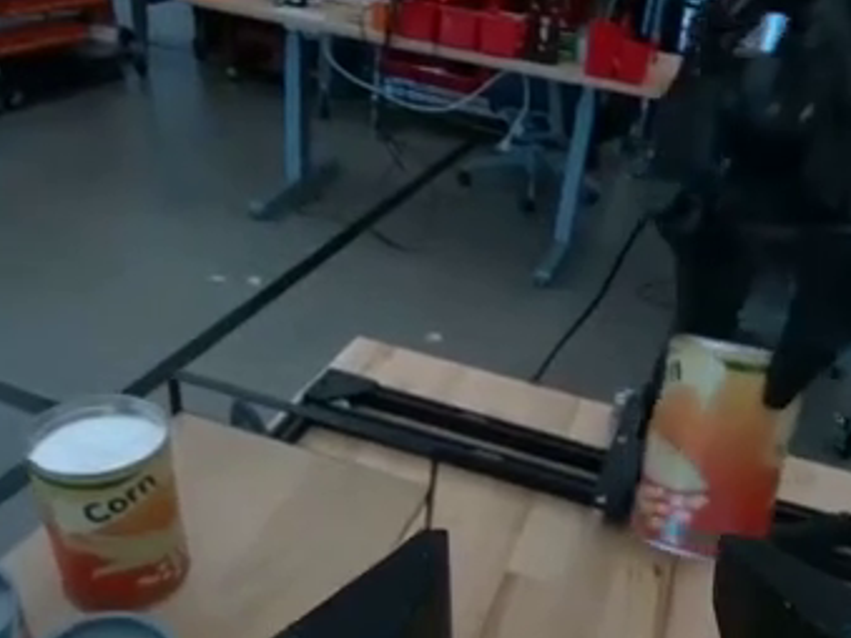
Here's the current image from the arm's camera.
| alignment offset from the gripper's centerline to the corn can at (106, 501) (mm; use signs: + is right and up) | [-215, -109] |
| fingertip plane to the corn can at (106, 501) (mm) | 263 |
